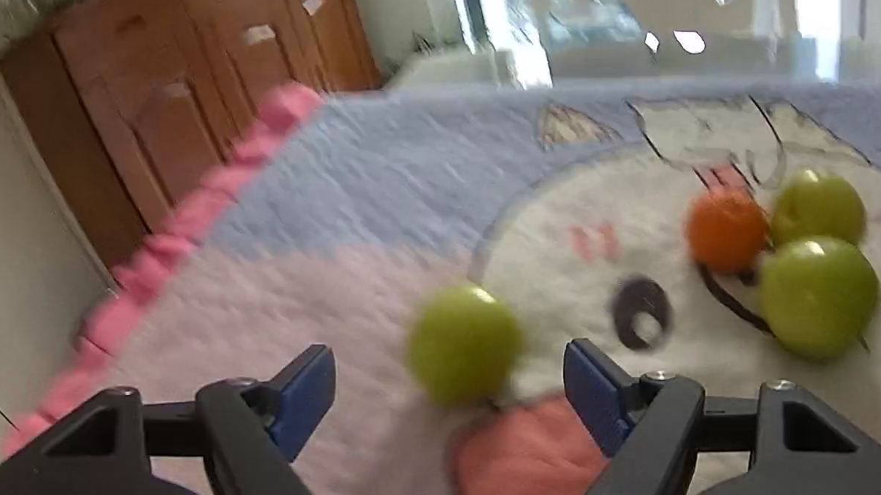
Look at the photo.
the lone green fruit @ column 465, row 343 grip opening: 44 mm.
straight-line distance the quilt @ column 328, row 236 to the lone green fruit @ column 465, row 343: 150 mm.
